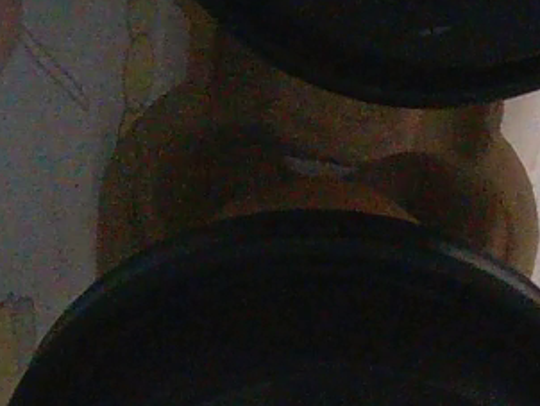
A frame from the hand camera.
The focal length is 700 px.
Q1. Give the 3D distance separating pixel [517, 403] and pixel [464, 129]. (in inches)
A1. 2.7 inches

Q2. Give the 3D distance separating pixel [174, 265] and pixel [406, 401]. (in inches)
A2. 1.1 inches

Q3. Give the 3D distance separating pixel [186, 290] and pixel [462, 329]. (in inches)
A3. 1.2 inches

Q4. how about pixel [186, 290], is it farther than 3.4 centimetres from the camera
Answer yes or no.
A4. yes

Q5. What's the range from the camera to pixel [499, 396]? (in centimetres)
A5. 6.5 centimetres

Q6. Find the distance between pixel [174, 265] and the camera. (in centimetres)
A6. 7.6 centimetres

